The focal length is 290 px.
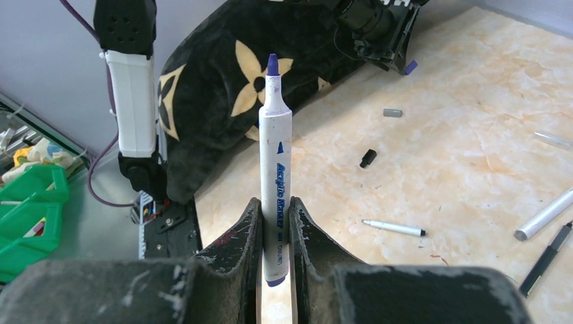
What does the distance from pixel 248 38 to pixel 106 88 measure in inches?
18.18

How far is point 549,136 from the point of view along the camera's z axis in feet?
1.274

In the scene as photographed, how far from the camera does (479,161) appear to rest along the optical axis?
1.345ft

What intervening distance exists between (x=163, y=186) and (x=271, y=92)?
53.7 centimetres

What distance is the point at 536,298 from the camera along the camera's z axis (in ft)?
0.996

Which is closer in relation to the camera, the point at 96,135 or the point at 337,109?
the point at 337,109

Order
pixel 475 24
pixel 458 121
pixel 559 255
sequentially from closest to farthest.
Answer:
pixel 559 255
pixel 458 121
pixel 475 24

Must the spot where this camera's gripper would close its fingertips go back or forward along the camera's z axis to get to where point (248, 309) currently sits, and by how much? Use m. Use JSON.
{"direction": "back", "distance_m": 0.079}

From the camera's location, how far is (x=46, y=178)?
2.648ft

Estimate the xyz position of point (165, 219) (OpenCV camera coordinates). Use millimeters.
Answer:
(-242, 111, 583)

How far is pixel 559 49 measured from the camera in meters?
0.461

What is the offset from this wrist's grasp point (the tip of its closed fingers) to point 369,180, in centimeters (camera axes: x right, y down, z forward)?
(13.5, 0.6, 31.5)

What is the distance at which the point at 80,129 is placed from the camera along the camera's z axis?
788 millimetres

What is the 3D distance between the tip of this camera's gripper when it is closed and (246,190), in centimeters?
41.4

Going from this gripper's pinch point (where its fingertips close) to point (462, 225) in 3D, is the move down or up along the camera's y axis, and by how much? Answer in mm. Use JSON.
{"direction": "down", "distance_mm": 59}

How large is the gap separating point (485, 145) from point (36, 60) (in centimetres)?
90.5

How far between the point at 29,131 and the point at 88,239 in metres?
0.834

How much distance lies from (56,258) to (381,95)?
794mm

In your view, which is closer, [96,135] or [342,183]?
[342,183]

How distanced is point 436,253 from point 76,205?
2.737 feet

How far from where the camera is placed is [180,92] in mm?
522

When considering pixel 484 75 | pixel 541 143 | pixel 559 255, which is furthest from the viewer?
pixel 484 75

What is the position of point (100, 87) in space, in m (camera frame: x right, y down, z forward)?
(-0.473, -0.195, 0.735)

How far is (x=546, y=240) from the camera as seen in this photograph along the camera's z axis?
328 millimetres

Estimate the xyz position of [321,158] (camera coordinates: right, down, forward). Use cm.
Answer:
(6.2, -1.0, 52.8)

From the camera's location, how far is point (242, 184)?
1.868 feet

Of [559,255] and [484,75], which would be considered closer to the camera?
[559,255]
